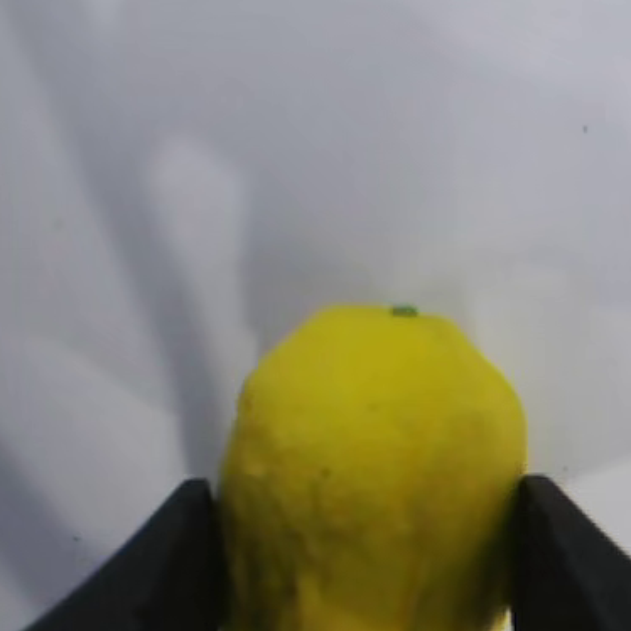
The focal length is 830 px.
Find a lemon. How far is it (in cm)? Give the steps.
Pixel: (375, 459)
Edges: (223, 525), (506, 561)
Size in the image = √((506 - 223)² + (561 - 525)²) = 285 px
Actual size ≈ 3.8 cm
Distance from the camera = focal length · actual size / size in the image = 830 · 3.8 / 285 = 11.1 cm
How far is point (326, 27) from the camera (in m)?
0.145
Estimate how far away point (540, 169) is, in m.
0.140
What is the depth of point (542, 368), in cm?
14.2
